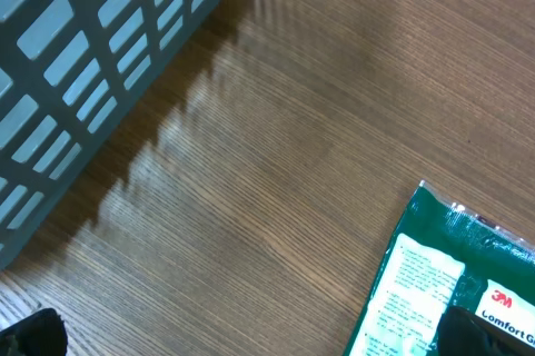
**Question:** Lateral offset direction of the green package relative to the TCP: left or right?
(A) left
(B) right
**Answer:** B

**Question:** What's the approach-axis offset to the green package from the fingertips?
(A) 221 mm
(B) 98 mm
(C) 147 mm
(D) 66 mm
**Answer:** C

